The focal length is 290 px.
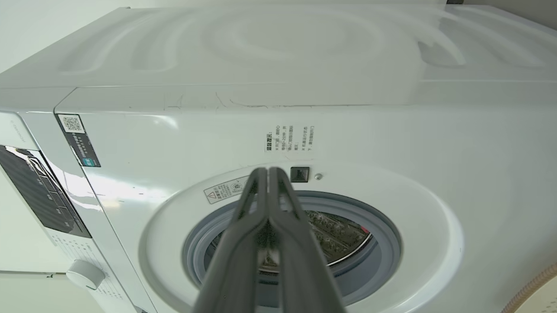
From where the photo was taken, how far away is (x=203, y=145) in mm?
292

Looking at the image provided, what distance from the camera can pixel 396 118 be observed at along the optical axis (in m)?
0.282

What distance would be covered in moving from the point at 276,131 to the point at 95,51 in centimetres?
29.7

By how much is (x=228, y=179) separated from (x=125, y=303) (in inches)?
13.88

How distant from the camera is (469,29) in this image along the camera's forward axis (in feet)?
1.643

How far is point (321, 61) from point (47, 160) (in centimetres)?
33.7

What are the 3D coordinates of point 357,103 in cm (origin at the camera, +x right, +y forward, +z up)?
(7.4, 27.8, 5.0)

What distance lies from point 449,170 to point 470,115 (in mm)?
69

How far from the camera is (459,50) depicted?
1.337 ft

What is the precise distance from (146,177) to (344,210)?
0.246m

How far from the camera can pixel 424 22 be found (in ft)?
1.775

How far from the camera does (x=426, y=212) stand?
1.300ft

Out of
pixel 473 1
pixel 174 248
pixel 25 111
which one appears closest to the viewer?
pixel 25 111

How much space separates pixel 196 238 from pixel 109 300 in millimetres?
250

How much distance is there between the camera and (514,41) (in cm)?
44.9

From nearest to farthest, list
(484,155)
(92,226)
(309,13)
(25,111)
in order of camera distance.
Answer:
1. (25,111)
2. (484,155)
3. (92,226)
4. (309,13)

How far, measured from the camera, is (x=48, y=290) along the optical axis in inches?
51.09

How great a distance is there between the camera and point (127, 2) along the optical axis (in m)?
0.720

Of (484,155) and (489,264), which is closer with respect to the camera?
(484,155)

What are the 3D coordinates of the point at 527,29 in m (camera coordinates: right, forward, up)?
(0.439, 0.517, 0.224)

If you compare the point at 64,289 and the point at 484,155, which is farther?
the point at 64,289

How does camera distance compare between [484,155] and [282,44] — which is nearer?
[484,155]

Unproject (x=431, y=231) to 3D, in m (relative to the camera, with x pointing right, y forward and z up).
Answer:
(0.218, 0.421, -0.107)
